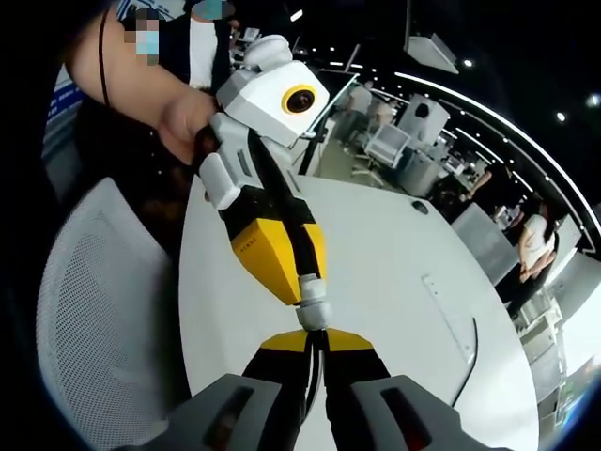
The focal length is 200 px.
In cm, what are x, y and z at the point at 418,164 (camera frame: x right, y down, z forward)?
(192.5, -122.2, 300.1)

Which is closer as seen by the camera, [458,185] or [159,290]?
[159,290]

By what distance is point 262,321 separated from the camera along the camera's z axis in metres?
0.28

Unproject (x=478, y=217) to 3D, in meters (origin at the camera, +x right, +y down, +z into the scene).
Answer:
(0.947, -0.092, 0.816)

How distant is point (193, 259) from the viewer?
0.990 feet

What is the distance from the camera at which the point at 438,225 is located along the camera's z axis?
82.7 centimetres

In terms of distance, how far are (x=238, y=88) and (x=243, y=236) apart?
10.0 centimetres

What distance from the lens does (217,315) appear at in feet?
0.84

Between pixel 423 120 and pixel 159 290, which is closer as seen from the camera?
pixel 159 290

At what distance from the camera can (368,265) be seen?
1.484ft

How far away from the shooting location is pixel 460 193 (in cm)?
189.4

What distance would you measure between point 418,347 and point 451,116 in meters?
5.55

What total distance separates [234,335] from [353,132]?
4.32m

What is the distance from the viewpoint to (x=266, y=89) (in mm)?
105

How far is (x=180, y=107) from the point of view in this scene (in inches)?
4.47

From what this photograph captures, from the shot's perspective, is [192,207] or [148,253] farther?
[192,207]

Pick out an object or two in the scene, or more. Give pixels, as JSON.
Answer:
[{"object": "cable", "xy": [315, 373]}]

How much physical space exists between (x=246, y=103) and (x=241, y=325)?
0.28m
